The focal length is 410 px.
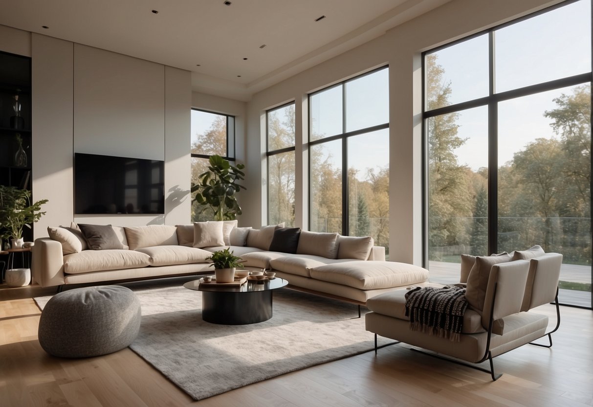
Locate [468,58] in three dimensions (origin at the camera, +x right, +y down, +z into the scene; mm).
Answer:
(2308, -1938, 5469)

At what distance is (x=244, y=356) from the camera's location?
2.86 metres

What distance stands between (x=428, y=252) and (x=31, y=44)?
274 inches

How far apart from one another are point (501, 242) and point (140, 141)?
6.26 meters

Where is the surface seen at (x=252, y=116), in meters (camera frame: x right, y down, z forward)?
(-1.05, -2.04, 9.59)

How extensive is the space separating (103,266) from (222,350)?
9.09 ft

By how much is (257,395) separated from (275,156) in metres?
7.17

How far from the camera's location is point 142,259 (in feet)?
17.6

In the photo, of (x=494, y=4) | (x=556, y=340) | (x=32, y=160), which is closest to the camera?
(x=556, y=340)

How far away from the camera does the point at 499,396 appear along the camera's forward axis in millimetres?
2211

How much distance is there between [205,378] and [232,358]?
1.20 feet

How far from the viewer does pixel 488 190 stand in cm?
514

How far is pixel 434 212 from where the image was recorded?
230 inches

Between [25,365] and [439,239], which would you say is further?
[439,239]

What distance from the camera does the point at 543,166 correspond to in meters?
4.65

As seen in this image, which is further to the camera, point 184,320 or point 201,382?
point 184,320

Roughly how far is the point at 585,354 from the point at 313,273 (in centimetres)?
249

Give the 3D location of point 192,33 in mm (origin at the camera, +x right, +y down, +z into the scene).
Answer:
(-1666, -2739, 6555)

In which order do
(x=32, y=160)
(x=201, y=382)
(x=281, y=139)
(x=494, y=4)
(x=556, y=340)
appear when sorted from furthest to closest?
1. (x=281, y=139)
2. (x=32, y=160)
3. (x=494, y=4)
4. (x=556, y=340)
5. (x=201, y=382)

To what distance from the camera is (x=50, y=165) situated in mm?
6602

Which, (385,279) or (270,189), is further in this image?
(270,189)

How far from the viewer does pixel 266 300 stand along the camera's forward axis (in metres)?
3.82

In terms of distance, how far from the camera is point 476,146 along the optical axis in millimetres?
5348
